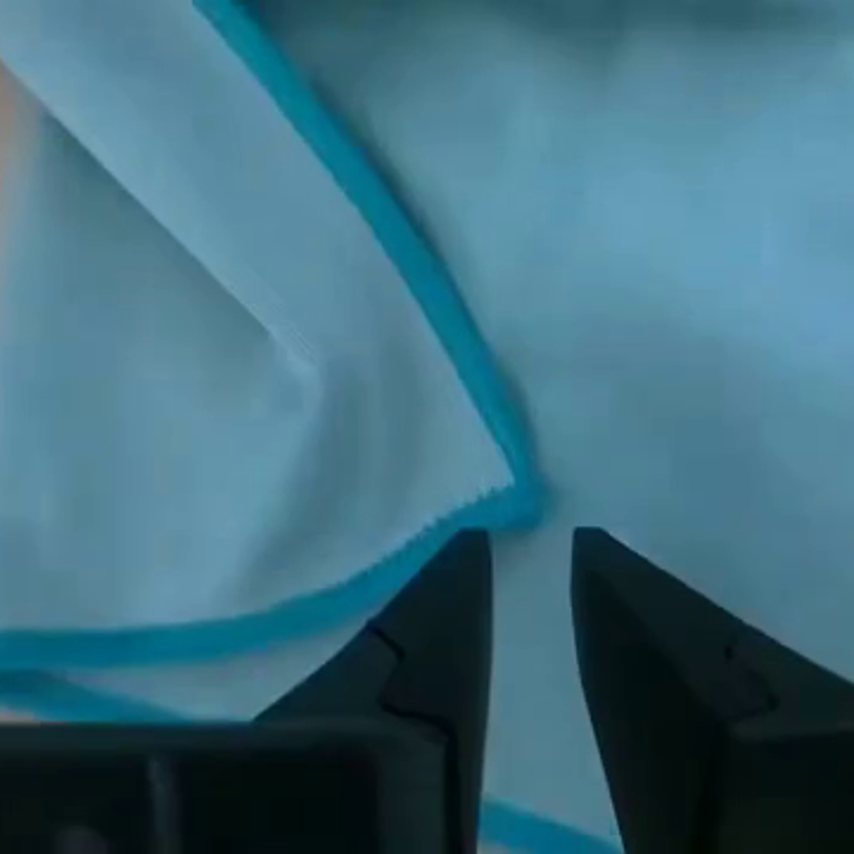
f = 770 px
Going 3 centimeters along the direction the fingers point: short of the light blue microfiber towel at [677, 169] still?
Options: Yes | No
Yes
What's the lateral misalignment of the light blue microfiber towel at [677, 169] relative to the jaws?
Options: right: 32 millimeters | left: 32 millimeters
right: 32 millimeters
